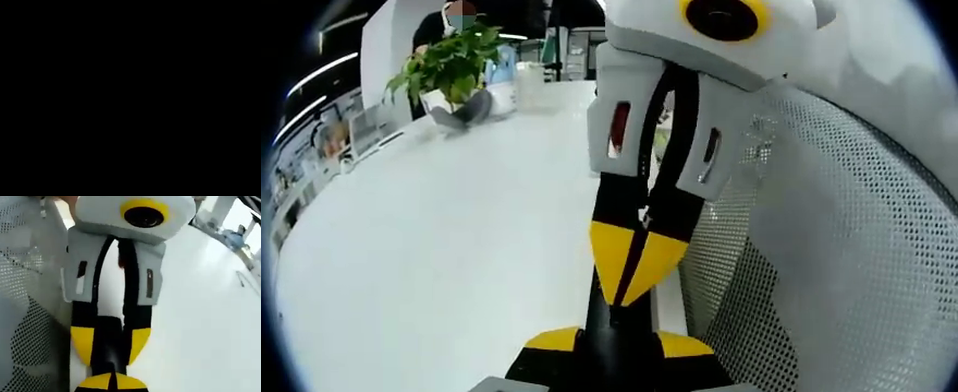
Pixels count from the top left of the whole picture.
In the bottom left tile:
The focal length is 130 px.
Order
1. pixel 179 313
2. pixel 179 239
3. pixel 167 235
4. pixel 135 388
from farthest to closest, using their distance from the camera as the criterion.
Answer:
1. pixel 179 239
2. pixel 179 313
3. pixel 167 235
4. pixel 135 388

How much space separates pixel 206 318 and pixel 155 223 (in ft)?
0.730

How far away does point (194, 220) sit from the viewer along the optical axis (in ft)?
7.667

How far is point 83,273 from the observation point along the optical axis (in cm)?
10.2

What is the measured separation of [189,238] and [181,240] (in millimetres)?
104

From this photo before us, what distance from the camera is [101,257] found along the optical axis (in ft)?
0.354

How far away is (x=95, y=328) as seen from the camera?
11.2cm

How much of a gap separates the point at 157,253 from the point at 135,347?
9.4 centimetres

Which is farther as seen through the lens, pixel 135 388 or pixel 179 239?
pixel 179 239

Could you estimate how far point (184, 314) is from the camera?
21.3cm

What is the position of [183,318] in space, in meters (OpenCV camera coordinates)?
(0.090, 0.039, 0.207)

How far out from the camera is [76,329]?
105mm

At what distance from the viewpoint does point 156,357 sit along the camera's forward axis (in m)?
0.154

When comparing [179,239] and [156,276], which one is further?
[179,239]

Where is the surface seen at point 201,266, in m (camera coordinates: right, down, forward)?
(0.217, -0.089, 0.360)

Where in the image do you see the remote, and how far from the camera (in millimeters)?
(109,352), 125 millimeters

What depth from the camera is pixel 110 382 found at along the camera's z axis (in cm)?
8.5

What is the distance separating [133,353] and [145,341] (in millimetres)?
18
